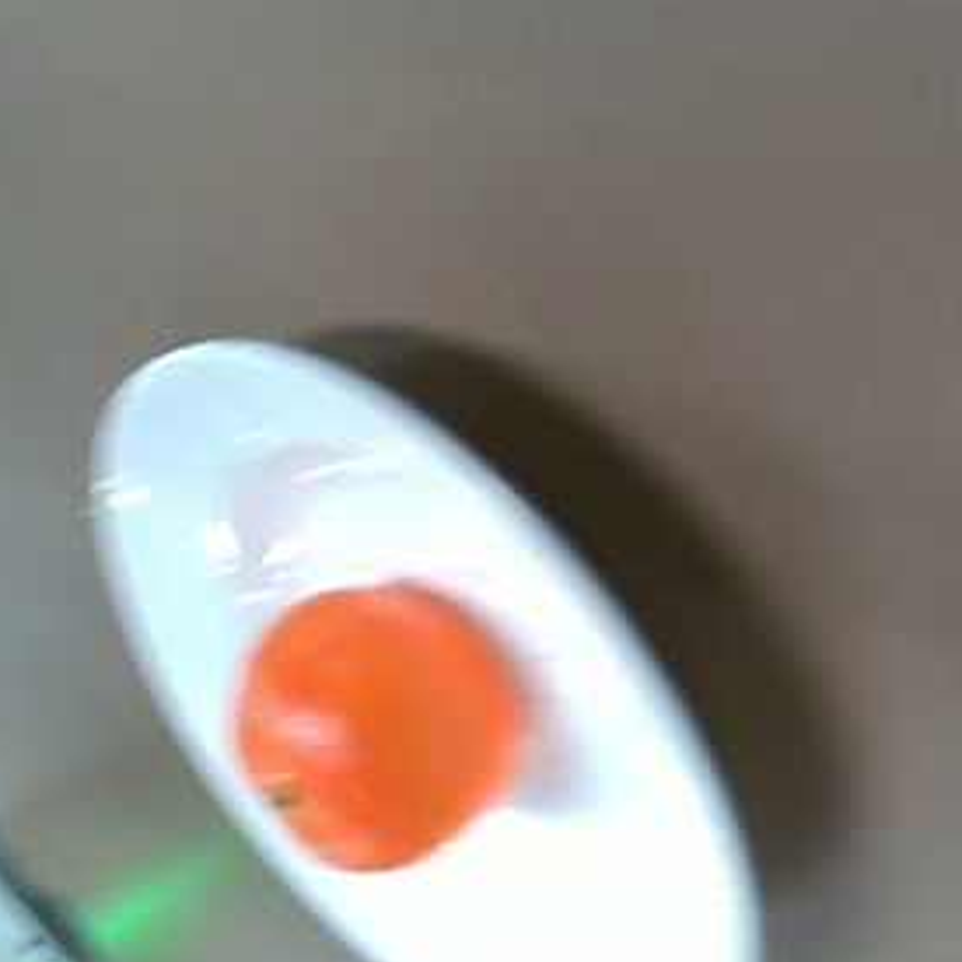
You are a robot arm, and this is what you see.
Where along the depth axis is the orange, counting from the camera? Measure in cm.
about 31.1 centimeters

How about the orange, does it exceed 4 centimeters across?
yes

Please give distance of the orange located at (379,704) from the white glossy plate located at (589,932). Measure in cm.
about 9.2 centimeters

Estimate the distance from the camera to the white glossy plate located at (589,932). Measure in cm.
about 35.7 centimeters

